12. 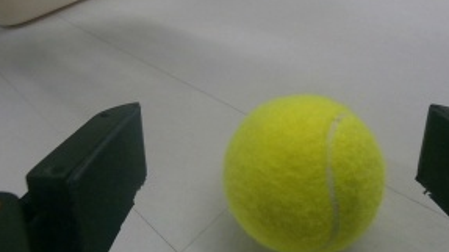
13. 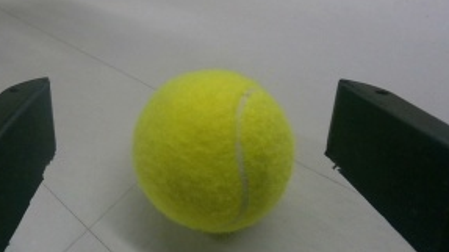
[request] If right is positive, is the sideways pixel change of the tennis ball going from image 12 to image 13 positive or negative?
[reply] negative
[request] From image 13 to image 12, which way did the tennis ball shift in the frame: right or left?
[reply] right
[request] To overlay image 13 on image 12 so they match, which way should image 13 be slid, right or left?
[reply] right
